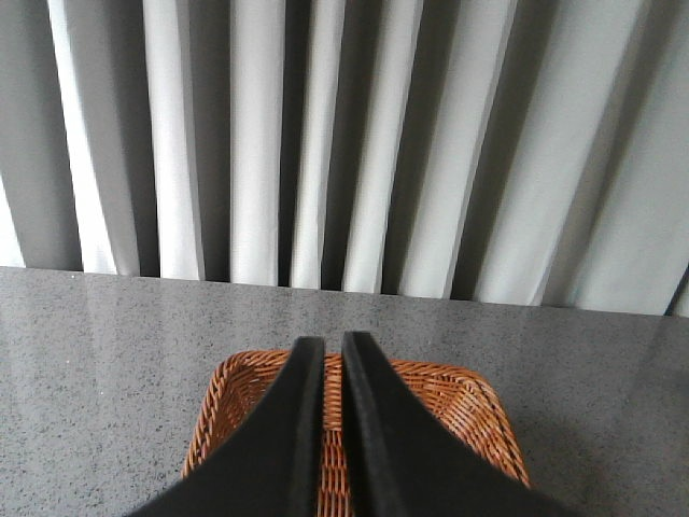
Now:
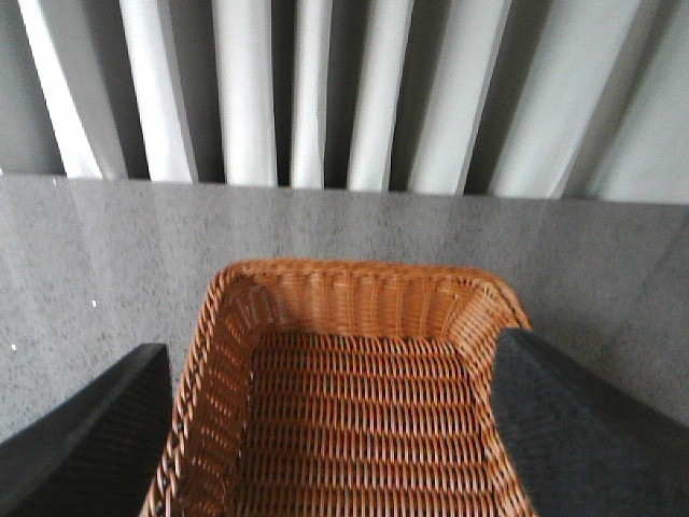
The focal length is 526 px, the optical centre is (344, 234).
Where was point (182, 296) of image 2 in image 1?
[185, 388]
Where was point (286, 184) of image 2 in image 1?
[286, 285]
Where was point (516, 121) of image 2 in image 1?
[495, 234]
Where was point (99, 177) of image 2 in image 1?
[114, 273]
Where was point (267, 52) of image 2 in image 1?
[276, 169]
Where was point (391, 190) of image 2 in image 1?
[382, 293]
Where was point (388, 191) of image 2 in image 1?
[379, 293]
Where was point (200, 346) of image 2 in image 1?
[204, 432]
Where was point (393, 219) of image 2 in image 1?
[384, 319]
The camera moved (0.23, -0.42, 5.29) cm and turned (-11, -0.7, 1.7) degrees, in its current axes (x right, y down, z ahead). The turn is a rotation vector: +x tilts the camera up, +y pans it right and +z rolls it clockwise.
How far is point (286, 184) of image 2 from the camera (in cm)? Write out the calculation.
Same point in image 1: (286, 285)
Lens distortion: small
With the camera's turn undone = (286, 285) rotated by (11, 0.7, -1.7) degrees = (293, 185)
Disparity in x = 293 - 286 = 7 px, too small to triangulate
Estimated depth ≈ 66.1 cm
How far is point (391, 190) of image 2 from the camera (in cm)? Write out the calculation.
Same point in image 1: (382, 293)
Lens distortion: small
With the camera's turn undone = (382, 293) rotated by (11, 0.7, -1.7) degrees = (389, 190)
Disparity in x = 389 - 391 = -2 px, too small to triangulate
Estimated depth ≈ 67.4 cm
